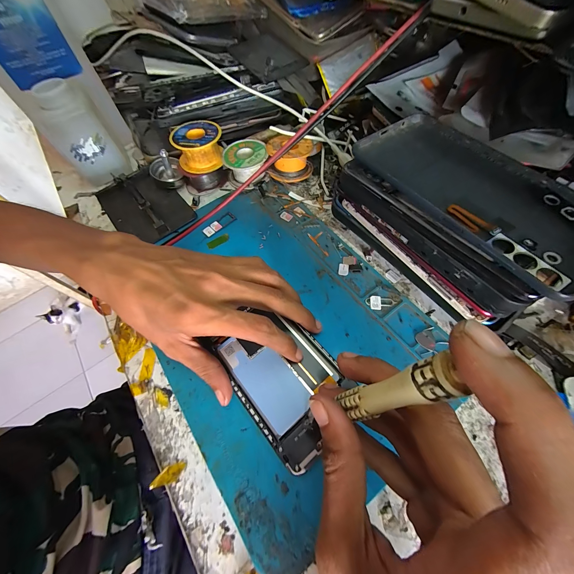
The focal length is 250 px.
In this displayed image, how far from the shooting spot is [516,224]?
5.89 inches

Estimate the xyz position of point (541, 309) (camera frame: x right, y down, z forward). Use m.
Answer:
(0.209, 0.019, 0.205)

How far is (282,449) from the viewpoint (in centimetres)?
16.5

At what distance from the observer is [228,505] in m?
0.158

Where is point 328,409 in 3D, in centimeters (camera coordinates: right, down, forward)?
(1.9, 5.6, 11.4)

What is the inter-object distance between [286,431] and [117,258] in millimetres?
169

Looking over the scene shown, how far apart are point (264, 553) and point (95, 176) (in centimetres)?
40.3

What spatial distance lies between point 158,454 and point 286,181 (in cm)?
28.2

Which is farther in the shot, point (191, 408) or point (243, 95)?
point (243, 95)

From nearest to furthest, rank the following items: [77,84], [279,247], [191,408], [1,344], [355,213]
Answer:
1. [191,408]
2. [355,213]
3. [279,247]
4. [77,84]
5. [1,344]

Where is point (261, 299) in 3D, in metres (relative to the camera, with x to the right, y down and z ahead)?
(-0.018, 0.009, 0.174)

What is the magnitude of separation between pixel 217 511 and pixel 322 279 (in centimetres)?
18.4

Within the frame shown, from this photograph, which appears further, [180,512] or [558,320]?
[558,320]

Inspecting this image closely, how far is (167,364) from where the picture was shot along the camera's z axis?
0.671ft

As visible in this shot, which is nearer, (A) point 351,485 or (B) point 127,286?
(A) point 351,485

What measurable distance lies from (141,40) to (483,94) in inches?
15.26

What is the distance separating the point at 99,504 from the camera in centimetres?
27.2

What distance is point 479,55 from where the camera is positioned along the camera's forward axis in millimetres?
260

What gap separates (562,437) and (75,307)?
161.5cm

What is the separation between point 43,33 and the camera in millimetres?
261

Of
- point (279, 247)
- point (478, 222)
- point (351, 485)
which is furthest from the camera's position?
point (279, 247)

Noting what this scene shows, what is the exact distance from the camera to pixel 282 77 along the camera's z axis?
292 millimetres

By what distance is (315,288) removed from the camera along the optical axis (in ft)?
0.751
